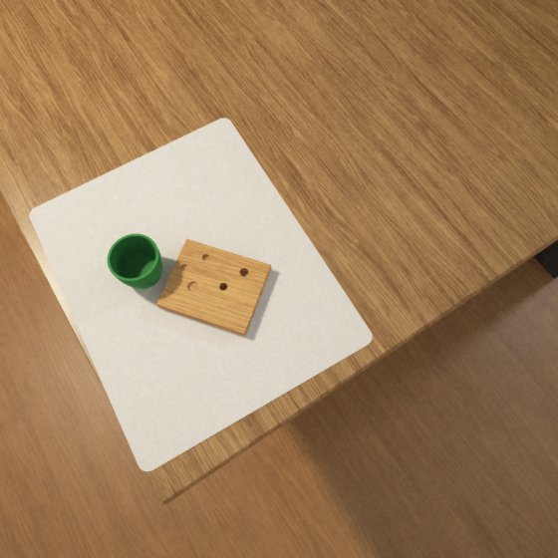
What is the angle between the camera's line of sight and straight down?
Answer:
Around 22 deg
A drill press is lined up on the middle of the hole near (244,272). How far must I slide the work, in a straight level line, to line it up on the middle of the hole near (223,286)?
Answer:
Around 3 cm
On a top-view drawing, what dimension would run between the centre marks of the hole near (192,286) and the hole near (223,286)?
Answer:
Around 4 cm
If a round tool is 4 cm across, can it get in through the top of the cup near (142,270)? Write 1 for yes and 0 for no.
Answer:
1
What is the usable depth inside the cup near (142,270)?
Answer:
Around 4 cm
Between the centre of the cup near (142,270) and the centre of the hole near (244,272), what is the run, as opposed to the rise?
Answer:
Around 14 cm
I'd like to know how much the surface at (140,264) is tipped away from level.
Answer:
Around 0 deg
